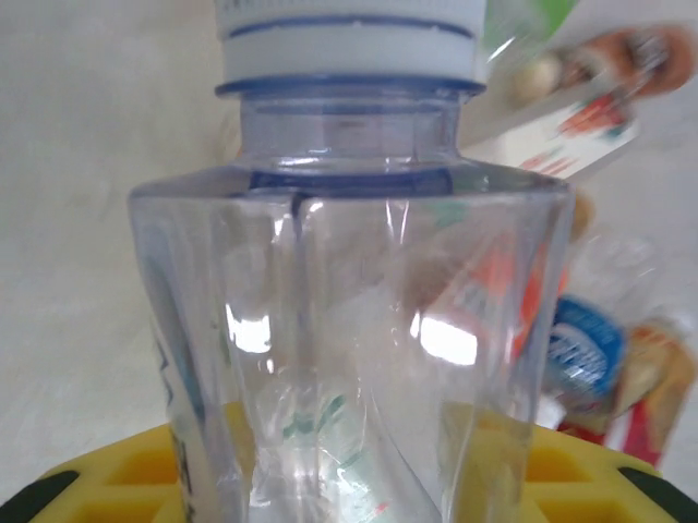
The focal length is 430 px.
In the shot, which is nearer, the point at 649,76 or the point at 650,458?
the point at 650,458

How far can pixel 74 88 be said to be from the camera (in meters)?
0.214

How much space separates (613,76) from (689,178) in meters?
0.195

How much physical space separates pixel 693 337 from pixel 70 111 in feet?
1.786

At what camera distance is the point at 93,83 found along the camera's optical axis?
218 mm

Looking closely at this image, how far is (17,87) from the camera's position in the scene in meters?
0.204

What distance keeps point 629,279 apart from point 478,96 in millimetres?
220

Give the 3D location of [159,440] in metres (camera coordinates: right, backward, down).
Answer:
(-0.030, -0.070, 0.029)

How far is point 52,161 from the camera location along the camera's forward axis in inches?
8.17

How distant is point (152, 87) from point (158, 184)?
0.058 meters

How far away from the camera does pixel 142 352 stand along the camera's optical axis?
21.7 cm

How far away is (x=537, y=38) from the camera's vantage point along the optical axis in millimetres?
285

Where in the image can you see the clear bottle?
[349,328]

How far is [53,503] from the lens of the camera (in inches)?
2.16

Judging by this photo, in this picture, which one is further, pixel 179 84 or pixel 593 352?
pixel 593 352

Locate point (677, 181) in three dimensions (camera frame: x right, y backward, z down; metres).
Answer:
(0.341, -0.431, -0.083)

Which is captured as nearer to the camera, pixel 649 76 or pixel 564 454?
pixel 564 454

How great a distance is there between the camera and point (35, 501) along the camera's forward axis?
55 millimetres
